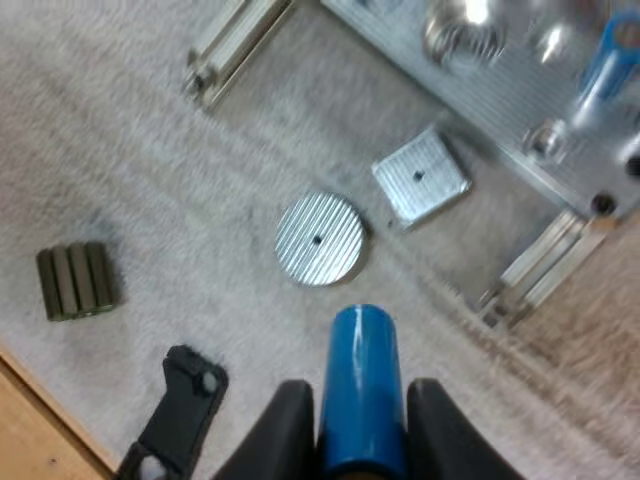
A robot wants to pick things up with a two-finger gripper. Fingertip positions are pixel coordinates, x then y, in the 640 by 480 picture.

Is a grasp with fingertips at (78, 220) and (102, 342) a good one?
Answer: Yes

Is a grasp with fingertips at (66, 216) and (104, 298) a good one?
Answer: No

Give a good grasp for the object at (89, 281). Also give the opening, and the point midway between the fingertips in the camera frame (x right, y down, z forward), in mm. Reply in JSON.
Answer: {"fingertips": [[72, 342], [104, 221]], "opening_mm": 78, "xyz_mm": [-149, 20, 383]}

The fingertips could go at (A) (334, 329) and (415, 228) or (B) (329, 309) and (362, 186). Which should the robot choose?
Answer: B

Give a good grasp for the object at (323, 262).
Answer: [[304, 300], [349, 185]]

